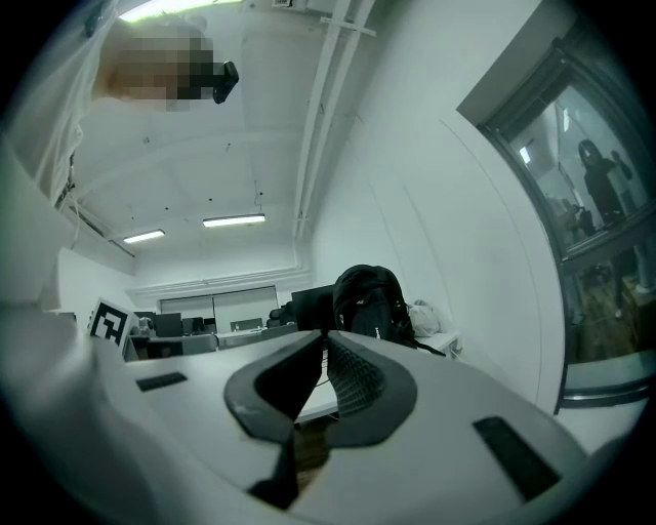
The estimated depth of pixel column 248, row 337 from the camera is 2.96 m.
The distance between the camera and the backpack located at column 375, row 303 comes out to 0.61 m.
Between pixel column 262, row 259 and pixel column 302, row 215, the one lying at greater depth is pixel column 262, row 259.
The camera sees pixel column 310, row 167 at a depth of 1.92 m.
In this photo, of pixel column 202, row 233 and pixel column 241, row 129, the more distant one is pixel column 202, row 233.
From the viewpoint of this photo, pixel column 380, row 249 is 1.31 m away.
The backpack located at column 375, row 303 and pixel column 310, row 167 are 1.98 m apart.
